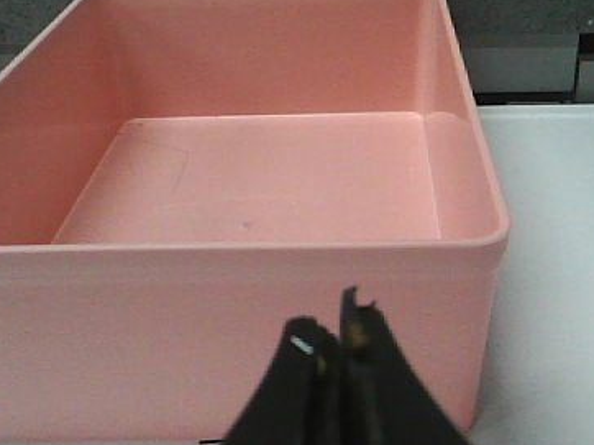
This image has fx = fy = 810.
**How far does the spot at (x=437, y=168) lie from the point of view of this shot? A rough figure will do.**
19 inches

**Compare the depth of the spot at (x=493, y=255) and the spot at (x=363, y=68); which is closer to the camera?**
The spot at (x=493, y=255)

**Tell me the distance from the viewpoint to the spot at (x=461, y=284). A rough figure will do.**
11 inches

